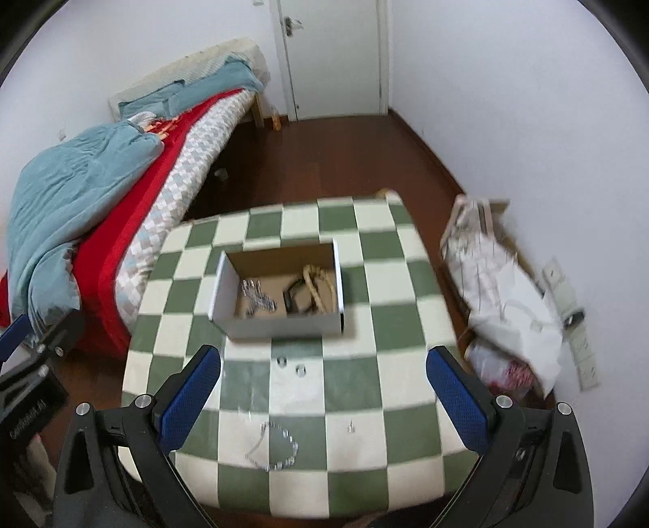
(1) At what distance from the camera does the box seen at (280, 325) appear?
A: 67 centimetres
B: 32 centimetres
C: 138 centimetres
Solution: B: 32 centimetres
(2) At what distance from the camera does pixel (152, 212) appear?
A: 38 centimetres
B: 17 centimetres
C: 25 centimetres
D: 57 centimetres
Solution: D: 57 centimetres
(3) At what distance from the camera does pixel (415, 419) appear?
A: 28 centimetres
B: 15 centimetres
C: 51 centimetres
Solution: A: 28 centimetres
